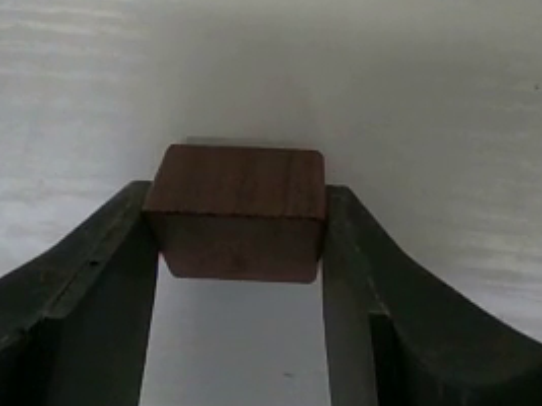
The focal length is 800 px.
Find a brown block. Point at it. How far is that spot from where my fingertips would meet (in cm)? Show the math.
Where the fingertips would meet: pixel (238, 204), depth ≈ 14.9 cm
Brown block: pixel (236, 214), depth ≈ 13.4 cm
Ahead = object depth - fingertip depth = 13.4 - 14.9 = -1.5 cm
Right of the fingertips ≈ 0.0 cm
Down from the fingertips ≈ 0.0 cm
Total distance = √(ahead² + right² + down²) = √((-1.5)² + 0.0² + 0.0²) = 1.5 cm
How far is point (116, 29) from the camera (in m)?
0.15
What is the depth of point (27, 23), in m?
0.15
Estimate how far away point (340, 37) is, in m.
0.15
